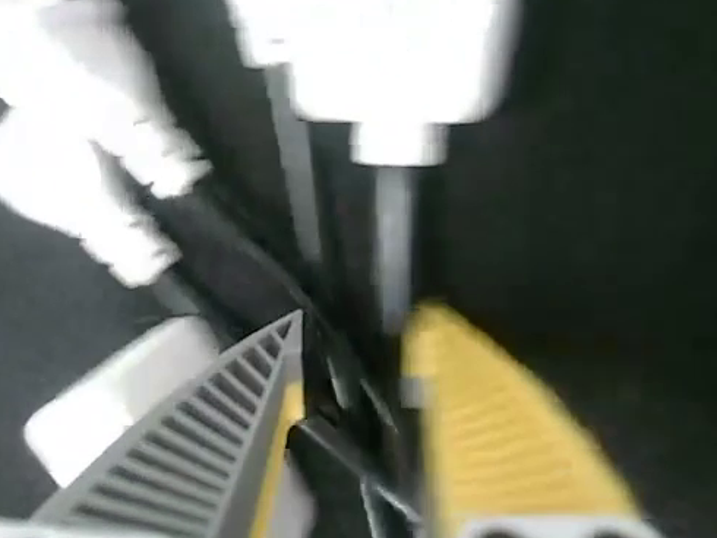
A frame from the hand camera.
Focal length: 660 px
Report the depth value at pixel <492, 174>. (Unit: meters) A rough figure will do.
approximately 0.11 m
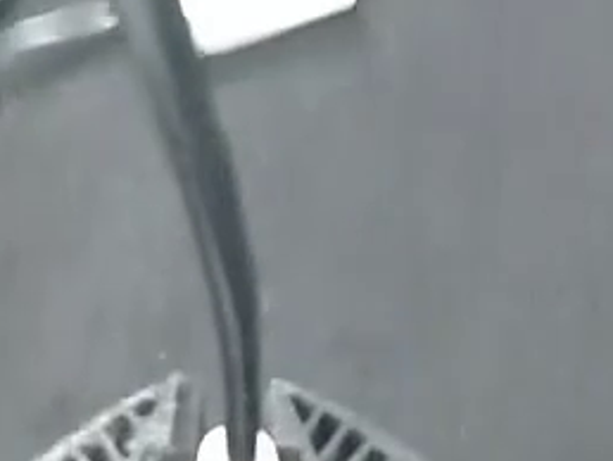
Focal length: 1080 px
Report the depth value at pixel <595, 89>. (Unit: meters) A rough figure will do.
approximately 0.25 m
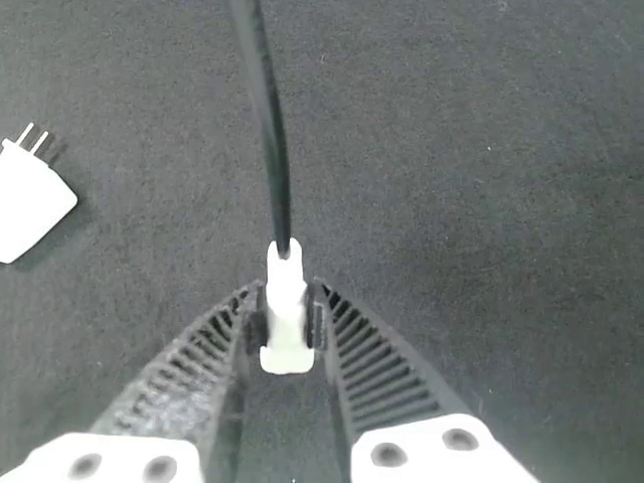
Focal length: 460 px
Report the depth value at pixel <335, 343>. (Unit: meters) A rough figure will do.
approximately 0.11 m
